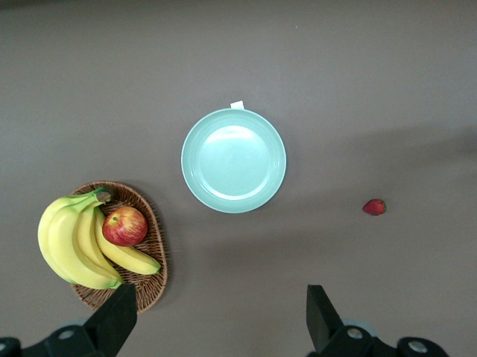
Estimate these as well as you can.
Suppose I mirror this picture across its horizontal axis. Would the apple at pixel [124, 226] then appear on the left or right? Return JSON.
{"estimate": "left"}
Is the statement 'the apple is to the left of the gripper, as the camera sees it' false or true? Return JSON.
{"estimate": "true"}
